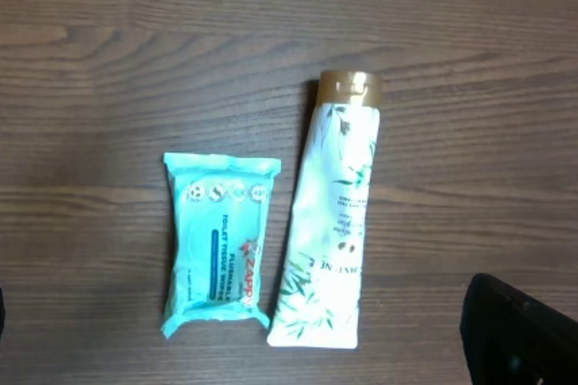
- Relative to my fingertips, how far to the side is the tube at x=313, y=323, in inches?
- 2.6 inches right
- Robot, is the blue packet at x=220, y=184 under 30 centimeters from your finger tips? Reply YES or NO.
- YES
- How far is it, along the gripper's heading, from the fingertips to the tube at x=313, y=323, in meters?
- approx. 0.160 meters
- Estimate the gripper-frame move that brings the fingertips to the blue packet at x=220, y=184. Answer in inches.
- 0.1 inches left, 3.7 inches down, 8.0 inches forward
